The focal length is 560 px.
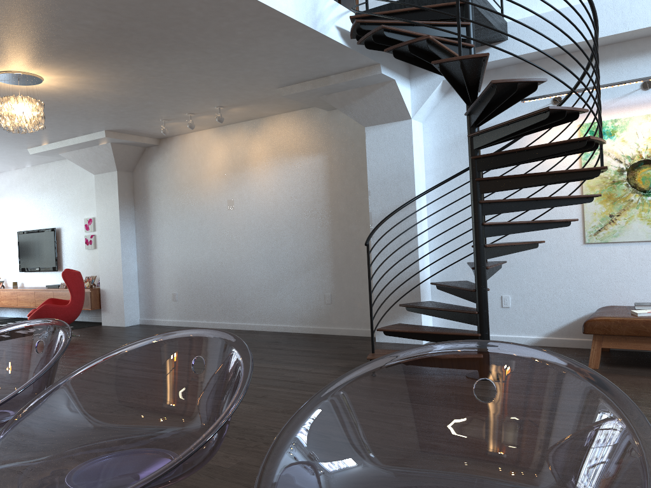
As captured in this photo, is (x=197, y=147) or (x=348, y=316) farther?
(x=197, y=147)

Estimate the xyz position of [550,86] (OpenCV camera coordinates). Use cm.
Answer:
(232, -163, 582)

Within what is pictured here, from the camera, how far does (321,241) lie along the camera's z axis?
740 cm

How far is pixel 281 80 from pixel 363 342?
3140 mm

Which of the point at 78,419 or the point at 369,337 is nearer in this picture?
the point at 78,419

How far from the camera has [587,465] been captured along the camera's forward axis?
2.53 ft

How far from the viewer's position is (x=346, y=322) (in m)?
7.23

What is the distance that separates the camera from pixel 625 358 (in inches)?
204

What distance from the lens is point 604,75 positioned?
5539 millimetres

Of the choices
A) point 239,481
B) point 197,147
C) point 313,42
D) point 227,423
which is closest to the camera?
point 227,423

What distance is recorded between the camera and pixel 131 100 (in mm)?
6649

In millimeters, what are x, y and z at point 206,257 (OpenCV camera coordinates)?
(-1796, 207, 8538)

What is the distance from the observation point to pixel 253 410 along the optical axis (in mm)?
4111

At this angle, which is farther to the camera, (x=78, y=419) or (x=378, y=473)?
(x=78, y=419)

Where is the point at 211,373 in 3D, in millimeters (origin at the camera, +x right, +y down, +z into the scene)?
(-247, 280, 1218)

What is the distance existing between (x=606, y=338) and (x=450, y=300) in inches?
75.4

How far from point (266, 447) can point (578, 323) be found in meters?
3.79

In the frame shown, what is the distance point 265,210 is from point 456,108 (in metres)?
2.98

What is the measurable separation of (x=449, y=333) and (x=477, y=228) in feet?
3.07

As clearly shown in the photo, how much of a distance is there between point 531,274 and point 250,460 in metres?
3.93

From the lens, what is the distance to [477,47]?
233 inches

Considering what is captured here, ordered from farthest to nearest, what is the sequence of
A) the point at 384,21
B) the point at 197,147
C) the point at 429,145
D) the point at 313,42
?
the point at 197,147
the point at 429,145
the point at 313,42
the point at 384,21

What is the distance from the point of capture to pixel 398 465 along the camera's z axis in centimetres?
93
